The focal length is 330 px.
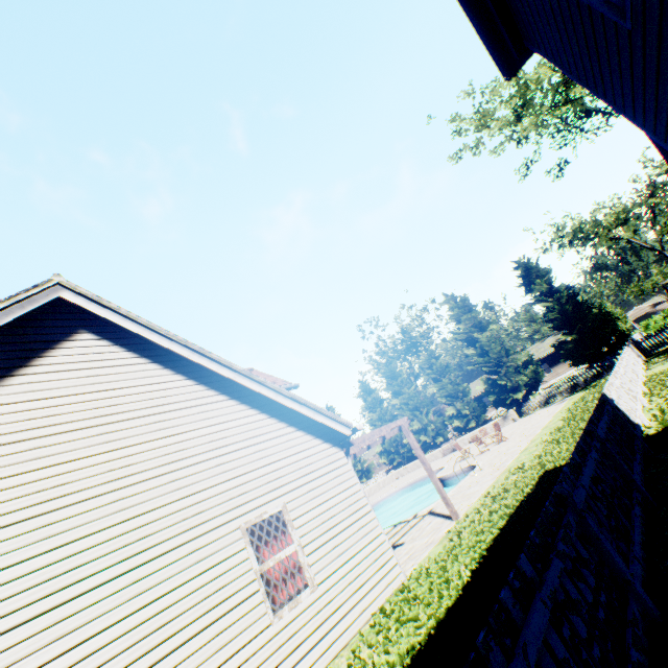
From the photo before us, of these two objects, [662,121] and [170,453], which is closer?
[662,121]

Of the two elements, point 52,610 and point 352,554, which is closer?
point 52,610

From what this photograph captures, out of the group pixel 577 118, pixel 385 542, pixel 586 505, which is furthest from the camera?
pixel 577 118

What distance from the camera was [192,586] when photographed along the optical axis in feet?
16.7

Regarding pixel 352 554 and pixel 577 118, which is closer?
pixel 352 554

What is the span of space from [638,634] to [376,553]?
5.25m

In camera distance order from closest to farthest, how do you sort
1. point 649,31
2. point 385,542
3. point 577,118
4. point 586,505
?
point 649,31, point 586,505, point 385,542, point 577,118

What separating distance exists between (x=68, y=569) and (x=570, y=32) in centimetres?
919

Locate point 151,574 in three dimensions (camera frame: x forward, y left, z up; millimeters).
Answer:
(4879, 2661, -3514)

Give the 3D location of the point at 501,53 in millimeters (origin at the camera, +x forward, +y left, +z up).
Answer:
(5293, -2655, 4441)

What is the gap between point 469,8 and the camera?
4496 millimetres

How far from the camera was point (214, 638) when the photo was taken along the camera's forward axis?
4871mm

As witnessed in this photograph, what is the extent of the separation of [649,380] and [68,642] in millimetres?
19889

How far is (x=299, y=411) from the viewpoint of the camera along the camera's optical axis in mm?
7809

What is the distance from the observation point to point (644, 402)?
10.9 meters

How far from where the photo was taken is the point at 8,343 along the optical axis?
5.53 metres

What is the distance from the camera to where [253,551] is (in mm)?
5840

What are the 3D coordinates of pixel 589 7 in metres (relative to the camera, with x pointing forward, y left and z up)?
(3.26, -2.49, 3.18)

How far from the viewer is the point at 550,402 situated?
1104 inches

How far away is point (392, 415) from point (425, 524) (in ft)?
102

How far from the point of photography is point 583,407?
655 inches

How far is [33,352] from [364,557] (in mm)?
7361

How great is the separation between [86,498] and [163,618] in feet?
6.66
